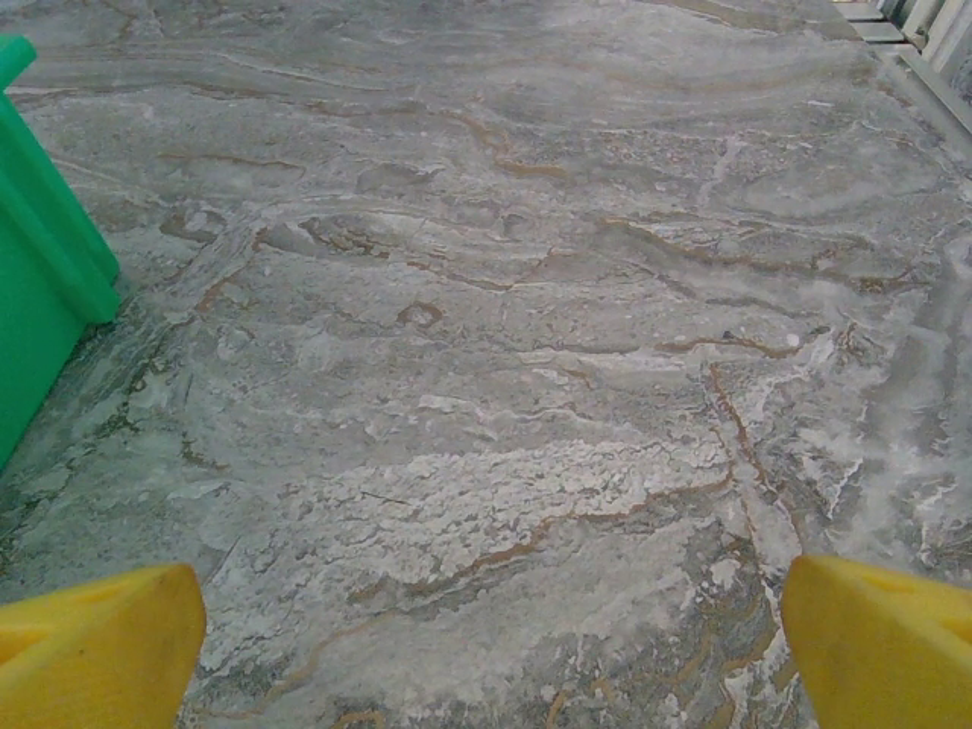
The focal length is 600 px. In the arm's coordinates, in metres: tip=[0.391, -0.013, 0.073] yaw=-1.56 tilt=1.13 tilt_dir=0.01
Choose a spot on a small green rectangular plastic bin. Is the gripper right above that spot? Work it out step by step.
Small green rectangular plastic bin: pixel (58, 269)
Going straight down, the gripper lands at: (496, 672)
Error right in the picture ~ -0.127 m
Error up in the picture ~ 0.102 m
Picture right, in the arm's axes = (cos(yaw), sin(yaw)) = (cos(-1.56), sin(-1.56)) = (0.011, -1.000)
Picture up, in the arm's axes = (-sin(yaw), cos(yaw)) = (1.000, 0.011)
Move = error right * picture right + error up * picture up = -0.127 * (0.011, -1.000) + 0.102 * (1.000, 0.011) = (0.101, 0.128) m
Target = tip + move = (0.391, -0.013) + (0.101, 0.128) = (0.492, 0.115) m
Distance to move = sqrt(0.101**2 + 0.128**2) = 0.163 m
Lined up (within 0.02 m)? 0.163 >= 0.02, so no
